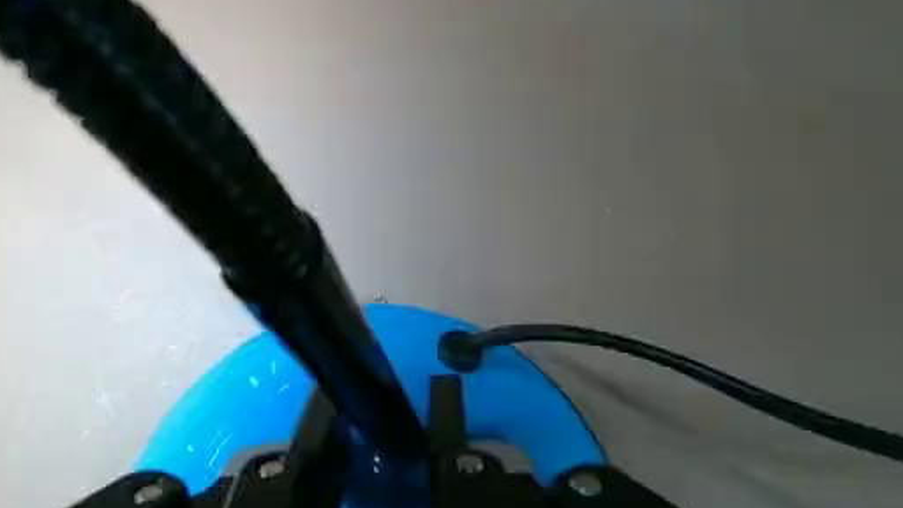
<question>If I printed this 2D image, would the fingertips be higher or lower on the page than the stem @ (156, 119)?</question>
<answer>lower</answer>
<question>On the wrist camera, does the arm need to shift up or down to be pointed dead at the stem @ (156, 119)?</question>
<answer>up</answer>
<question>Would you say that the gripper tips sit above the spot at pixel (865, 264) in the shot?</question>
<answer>no</answer>
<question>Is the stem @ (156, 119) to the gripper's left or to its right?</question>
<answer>left</answer>
